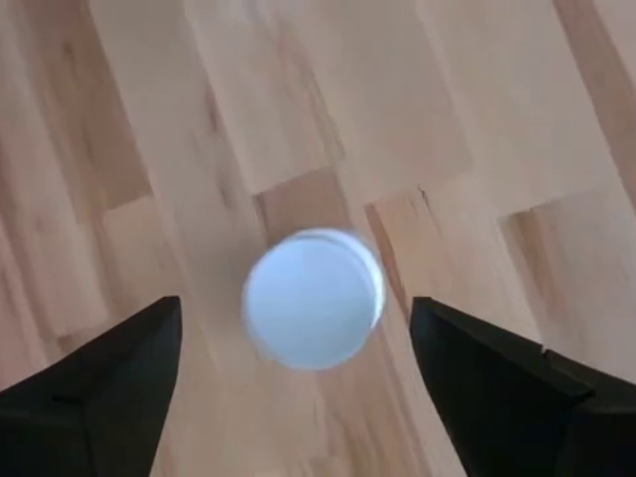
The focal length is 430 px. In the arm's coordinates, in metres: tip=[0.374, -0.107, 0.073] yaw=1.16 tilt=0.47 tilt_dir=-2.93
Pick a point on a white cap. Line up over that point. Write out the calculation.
White cap: at (313, 298)
Spot straight below the gripper: (308, 308)
Error right in the picture ≈ 0.001 m
Error up in the picture ≈ 0.003 m
Picture right, in the arm's axes = (cos(yaw), sin(yaw)) = (cos(1.16), sin(1.16)) = (0.399, 0.917)
Picture up, in the arm's axes = (-sin(yaw), cos(yaw)) = (-0.917, 0.399)
Move = error right * picture right + error up * picture up = 0.001 * (0.399, 0.917) + 0.003 * (-0.917, 0.399) = (-0.002, 0.002) m
Goal = tip + move = (0.374, -0.107) + (-0.002, 0.002) = (0.372, -0.105) m
Length of the move = sqrt((-0.002)^2 + 0.002^2) = 0.003 m
Lined up before moving (within 0.02 m)? 0.003 < 0.02, so yes
